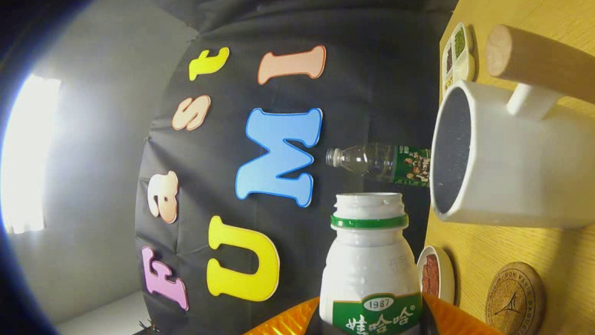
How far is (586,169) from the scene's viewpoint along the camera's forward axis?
0.170 feet

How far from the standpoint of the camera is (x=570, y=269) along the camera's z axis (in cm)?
6.7

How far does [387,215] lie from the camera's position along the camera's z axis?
102 millimetres

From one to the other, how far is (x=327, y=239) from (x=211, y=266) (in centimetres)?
50.9

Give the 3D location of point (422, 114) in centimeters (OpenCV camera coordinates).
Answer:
(40.4, -21.7, 75.3)

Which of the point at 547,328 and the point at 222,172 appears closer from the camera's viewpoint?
the point at 547,328

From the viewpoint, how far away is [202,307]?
882 millimetres

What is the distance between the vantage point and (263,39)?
3.472 ft

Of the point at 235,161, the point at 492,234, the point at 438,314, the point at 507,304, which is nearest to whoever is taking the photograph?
the point at 438,314

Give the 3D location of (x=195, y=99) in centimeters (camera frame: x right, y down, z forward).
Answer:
(-52.8, -38.9, 114.3)

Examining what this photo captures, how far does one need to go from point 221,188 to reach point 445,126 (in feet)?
3.04

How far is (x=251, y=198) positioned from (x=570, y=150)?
90.0cm

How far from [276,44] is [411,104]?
0.69m

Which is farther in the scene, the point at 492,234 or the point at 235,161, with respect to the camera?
the point at 235,161

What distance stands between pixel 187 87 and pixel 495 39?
1.40 metres

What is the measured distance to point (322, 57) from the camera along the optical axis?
93.3 cm

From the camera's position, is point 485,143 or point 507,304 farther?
point 507,304

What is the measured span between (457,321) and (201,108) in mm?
1235

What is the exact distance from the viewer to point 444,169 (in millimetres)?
117

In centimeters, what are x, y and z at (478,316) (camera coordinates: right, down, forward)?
(17.3, 17.6, 16.2)

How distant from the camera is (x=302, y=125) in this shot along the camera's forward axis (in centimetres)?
89.8

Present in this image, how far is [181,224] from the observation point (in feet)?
3.30

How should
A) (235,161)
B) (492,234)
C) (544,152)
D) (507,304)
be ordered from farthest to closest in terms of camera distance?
(235,161), (492,234), (507,304), (544,152)
